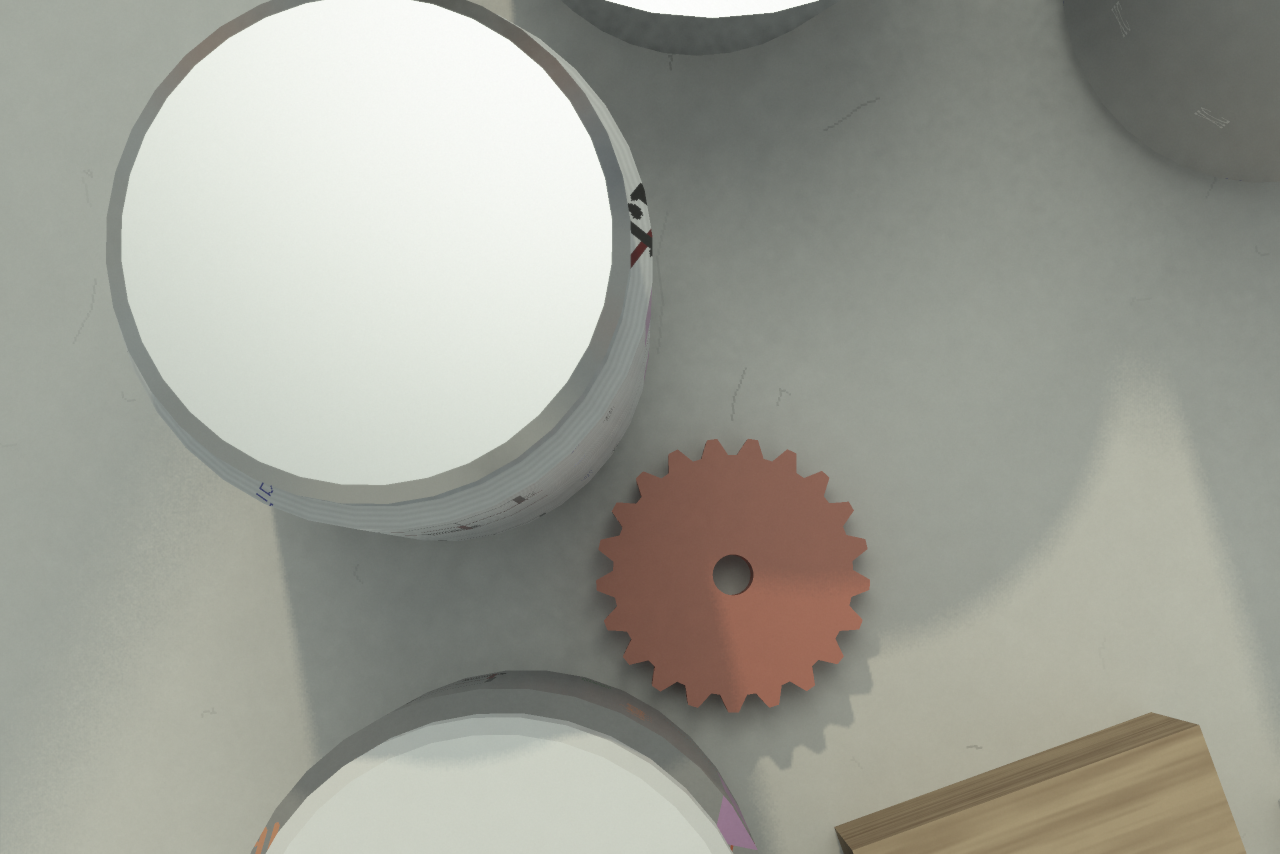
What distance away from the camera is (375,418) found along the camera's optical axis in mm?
338

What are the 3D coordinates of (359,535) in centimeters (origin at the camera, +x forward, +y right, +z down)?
(48.0, -4.3, 1.7)

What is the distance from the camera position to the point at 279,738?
1.568 feet

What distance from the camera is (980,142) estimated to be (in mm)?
482

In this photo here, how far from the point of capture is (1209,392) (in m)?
0.481

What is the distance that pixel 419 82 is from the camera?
340 mm

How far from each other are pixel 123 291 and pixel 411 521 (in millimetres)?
43

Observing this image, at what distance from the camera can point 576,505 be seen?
480mm

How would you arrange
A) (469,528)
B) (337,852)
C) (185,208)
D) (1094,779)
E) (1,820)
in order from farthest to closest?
(1,820)
(1094,779)
(469,528)
(337,852)
(185,208)

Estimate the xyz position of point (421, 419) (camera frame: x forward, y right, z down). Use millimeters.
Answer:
(338, -24, -1)

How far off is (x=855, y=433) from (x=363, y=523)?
0.459 ft

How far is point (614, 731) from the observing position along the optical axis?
39.3 centimetres

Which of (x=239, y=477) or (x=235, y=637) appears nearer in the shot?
(x=239, y=477)

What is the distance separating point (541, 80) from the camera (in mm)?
340

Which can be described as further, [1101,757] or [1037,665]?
[1037,665]

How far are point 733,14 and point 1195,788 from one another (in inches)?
5.26

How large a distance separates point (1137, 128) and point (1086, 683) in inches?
3.34
